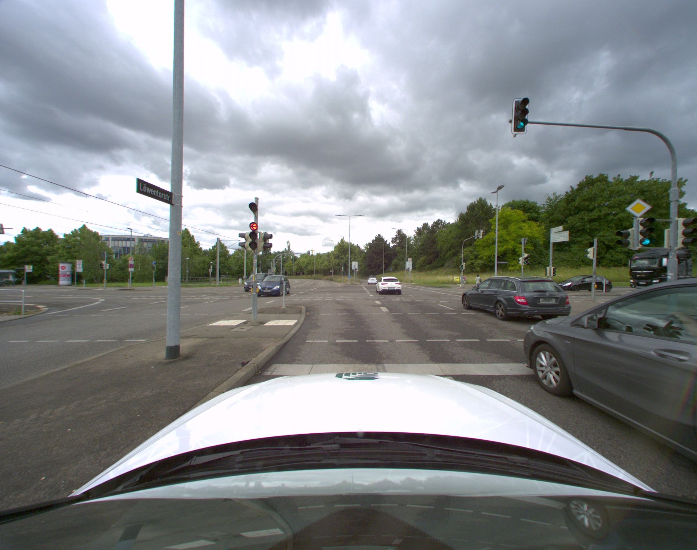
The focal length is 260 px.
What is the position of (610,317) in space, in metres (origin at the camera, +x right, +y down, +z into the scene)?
(2.47, 0.42, 2.51)

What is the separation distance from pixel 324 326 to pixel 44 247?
7668 cm

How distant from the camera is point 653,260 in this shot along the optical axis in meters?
23.1

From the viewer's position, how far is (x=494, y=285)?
30.6ft

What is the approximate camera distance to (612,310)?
8.55 feet

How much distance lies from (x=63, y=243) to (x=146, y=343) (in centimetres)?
7284

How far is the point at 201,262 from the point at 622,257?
76844 millimetres

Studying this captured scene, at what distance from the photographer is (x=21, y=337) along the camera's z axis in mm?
6689

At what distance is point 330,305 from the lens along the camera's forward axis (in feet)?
42.1

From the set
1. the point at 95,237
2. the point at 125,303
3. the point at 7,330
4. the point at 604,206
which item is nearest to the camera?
the point at 7,330

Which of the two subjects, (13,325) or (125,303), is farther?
(125,303)

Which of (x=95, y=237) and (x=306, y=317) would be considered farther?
(x=95, y=237)

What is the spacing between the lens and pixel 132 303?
49.0ft

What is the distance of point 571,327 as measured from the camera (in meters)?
3.02

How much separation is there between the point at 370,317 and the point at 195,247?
65.4m

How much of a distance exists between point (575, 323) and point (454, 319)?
559cm

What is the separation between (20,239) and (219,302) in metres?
68.0

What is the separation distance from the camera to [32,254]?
52094mm

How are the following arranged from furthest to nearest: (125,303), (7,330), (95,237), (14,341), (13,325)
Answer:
(95,237)
(125,303)
(13,325)
(7,330)
(14,341)

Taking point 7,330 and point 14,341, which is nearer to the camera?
point 14,341

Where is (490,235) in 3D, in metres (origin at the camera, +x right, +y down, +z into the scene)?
(25.09, -6.95, 47.84)

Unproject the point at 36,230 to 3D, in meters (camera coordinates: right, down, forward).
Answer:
(-65.24, -8.70, 53.75)

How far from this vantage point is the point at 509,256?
46.6m
